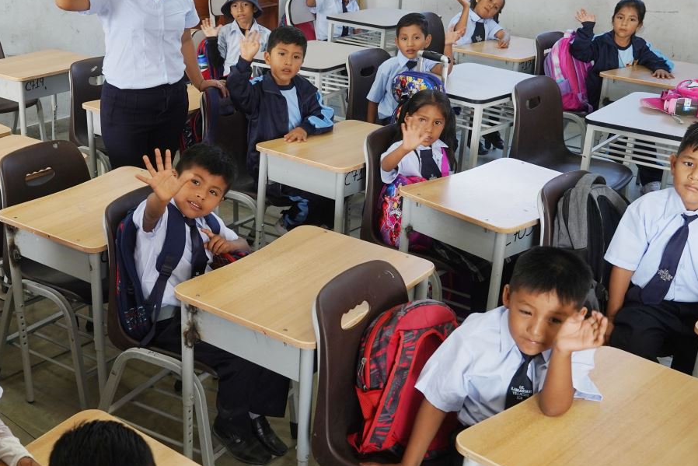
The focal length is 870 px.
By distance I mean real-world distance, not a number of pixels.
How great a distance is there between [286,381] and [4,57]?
3986 mm

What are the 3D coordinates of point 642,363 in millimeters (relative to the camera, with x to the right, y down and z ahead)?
(658, 299, 2097)

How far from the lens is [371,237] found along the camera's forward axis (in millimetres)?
3461

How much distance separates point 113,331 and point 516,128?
85.7 inches

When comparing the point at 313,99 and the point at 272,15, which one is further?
the point at 272,15

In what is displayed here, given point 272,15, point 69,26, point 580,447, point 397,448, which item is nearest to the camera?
point 580,447

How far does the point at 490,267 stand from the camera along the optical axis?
10.5ft

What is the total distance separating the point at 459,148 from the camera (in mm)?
4586

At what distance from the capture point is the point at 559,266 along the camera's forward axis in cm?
191

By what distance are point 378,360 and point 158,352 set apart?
0.77 metres

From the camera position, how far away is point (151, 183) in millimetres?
2453

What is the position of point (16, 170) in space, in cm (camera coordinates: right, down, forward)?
(-115, -22, 292)

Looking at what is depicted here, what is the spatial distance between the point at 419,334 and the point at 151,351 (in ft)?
2.75

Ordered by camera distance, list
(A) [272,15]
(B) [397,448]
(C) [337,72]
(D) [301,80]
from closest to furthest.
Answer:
1. (B) [397,448]
2. (D) [301,80]
3. (C) [337,72]
4. (A) [272,15]

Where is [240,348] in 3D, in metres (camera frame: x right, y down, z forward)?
(-0.28, 0.30, 2.24)

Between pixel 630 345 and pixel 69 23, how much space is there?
491 centimetres

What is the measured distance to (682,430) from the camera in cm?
183

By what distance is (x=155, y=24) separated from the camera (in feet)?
11.2

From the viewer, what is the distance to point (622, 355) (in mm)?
2124

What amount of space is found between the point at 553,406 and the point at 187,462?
2.43 ft

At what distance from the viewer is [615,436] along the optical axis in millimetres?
1792

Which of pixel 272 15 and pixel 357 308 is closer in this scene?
pixel 357 308

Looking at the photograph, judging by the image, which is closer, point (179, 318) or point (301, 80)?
point (179, 318)
